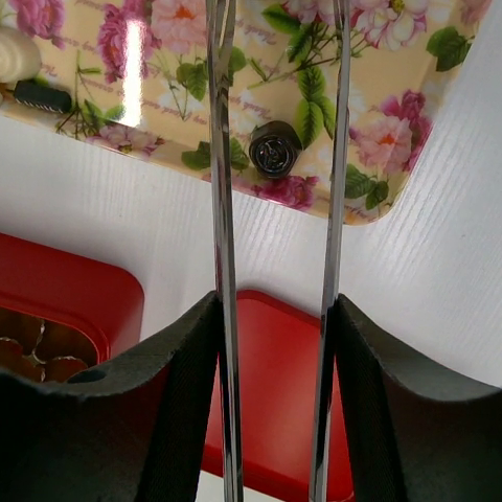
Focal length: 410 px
Q: If a pan meant to centre the floral tray located at 405,137 went the wrong way, which edge of the view would the floral tray located at 405,137 drift toward, right or left?
A: right
Q: To centre the floral tray located at 405,137 in a zoomed-in view, which direction should the view window pan, left or right?
A: right
